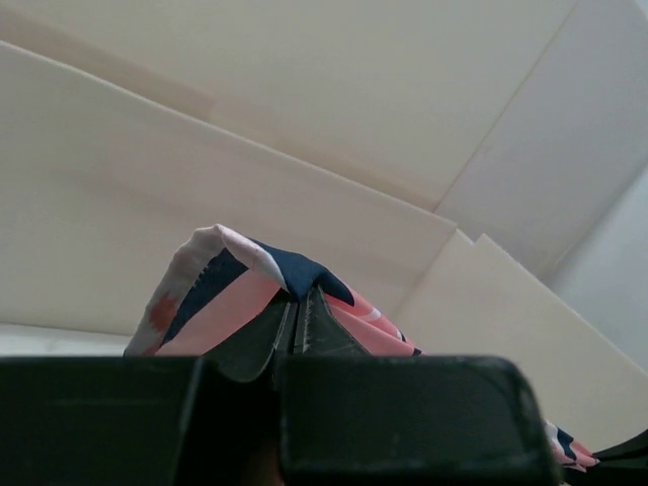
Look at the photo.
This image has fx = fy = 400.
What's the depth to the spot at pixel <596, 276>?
139.4 cm

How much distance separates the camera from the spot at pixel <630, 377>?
73.0 cm

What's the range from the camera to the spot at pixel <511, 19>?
90.1 cm

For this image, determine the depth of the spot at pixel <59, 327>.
84.9 cm

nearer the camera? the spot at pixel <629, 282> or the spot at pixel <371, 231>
The spot at pixel <371, 231>

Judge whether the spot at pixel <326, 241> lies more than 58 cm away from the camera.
Yes

